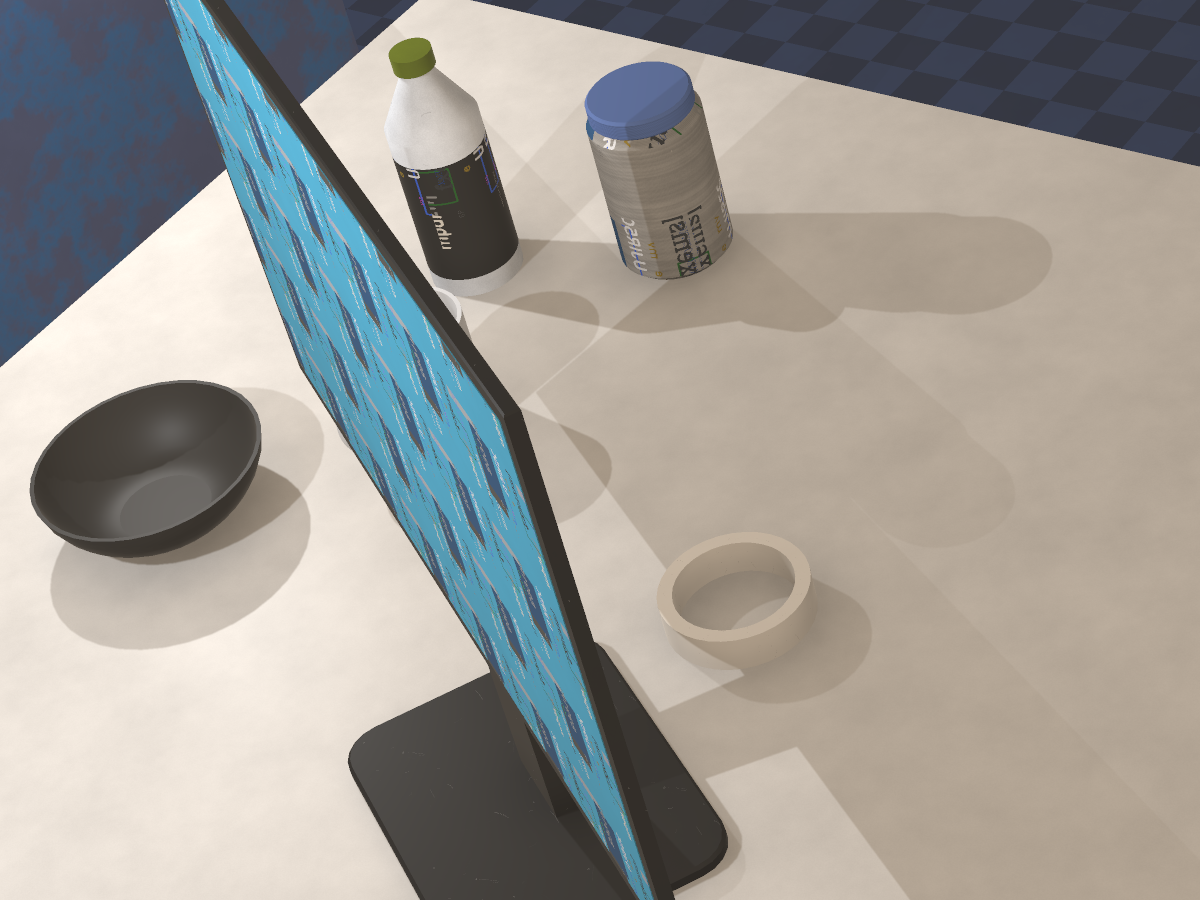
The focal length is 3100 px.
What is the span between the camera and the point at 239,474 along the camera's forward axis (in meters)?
2.083

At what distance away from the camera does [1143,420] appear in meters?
1.941

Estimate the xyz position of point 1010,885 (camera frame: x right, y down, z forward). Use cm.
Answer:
(22.3, 23.6, 168.2)

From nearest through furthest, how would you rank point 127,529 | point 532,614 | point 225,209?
point 532,614
point 127,529
point 225,209

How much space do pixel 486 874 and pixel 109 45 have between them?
930 mm

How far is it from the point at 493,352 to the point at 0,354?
0.486 meters

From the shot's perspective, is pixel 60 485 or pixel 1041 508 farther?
pixel 60 485

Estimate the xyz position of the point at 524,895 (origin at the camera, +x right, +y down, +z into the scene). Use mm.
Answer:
(-42, 250, 1742)

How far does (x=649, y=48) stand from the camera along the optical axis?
2.389m

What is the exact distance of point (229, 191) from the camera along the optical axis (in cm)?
236.9

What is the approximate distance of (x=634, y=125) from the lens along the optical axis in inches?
81.62

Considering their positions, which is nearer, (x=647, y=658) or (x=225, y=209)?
(x=647, y=658)

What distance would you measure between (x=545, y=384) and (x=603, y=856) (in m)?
0.448

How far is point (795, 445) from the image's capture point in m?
1.998

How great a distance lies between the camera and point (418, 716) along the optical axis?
187.1 cm

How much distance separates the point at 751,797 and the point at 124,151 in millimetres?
949

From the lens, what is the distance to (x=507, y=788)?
1.809 m

